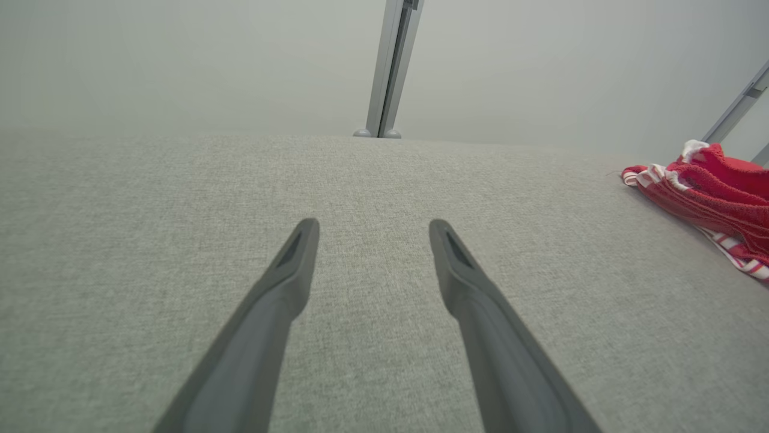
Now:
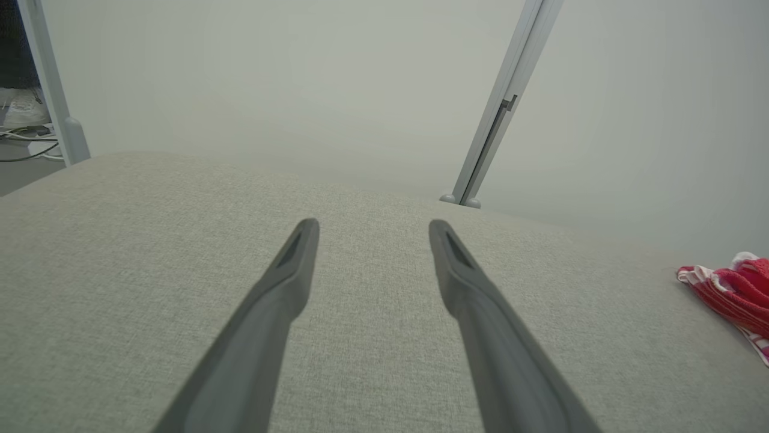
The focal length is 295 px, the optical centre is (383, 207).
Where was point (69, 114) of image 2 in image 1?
out of view
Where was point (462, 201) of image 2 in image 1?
[380, 133]
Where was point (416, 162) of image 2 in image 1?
[311, 92]
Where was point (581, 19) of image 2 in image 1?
out of view
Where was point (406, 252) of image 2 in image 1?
[268, 225]
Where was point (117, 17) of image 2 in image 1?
out of view
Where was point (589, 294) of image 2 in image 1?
[542, 228]
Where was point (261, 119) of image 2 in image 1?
[68, 62]
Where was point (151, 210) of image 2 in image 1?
out of view
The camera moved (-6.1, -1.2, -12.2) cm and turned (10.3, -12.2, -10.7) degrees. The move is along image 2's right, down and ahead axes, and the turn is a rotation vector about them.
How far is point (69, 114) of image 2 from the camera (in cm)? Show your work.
Match in image 1: out of view, so can't triangulate
Depth by eye ~ 71.7 cm
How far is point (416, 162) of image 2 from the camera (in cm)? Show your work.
Match in image 1: (311, 92)
Lens distortion: small
With the camera's turn undone = (311, 92) rotated by (-10.3, 12.2, 10.7) degrees = (393, 147)
Disparity in x = 393 - 416 = -23 px
Pixels from centre = 393 - 383 = 10 px
Depth = (focal length * move right - pixels from centre * move ahead) / disparity = (295 * (-6.1) - 10 * (-12.2)) / (-23) = (-1799.5 - (-122)) / (-23) = -1677.5 / (-23) = 72.9 cm
